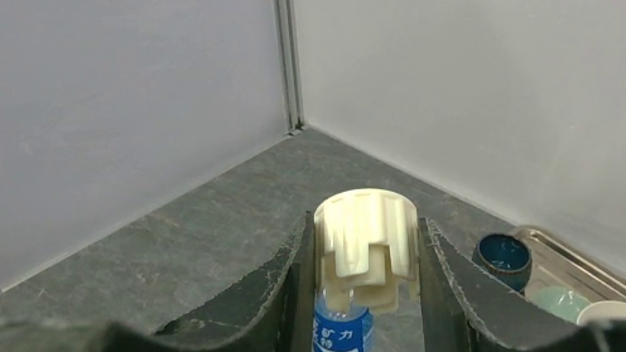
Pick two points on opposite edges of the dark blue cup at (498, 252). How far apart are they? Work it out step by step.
Physical size: about 8.5 cm
Endpoints: (479, 239), (530, 274)
Size in pixels = sqrt((530 - 479)^2 + (274 - 239)^2) = 62 px
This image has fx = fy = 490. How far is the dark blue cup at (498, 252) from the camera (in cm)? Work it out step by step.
Distance = focal length * physical size / size in pixels = 490 * 8.5 / 62 = 67.2 cm
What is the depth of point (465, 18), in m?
0.77
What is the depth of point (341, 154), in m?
1.02
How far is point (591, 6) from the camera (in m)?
0.64
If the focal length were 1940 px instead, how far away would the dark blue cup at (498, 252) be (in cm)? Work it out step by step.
Distance = focal length * physical size / size in pixels = 1940 * 8.5 / 62 = 266.0 cm
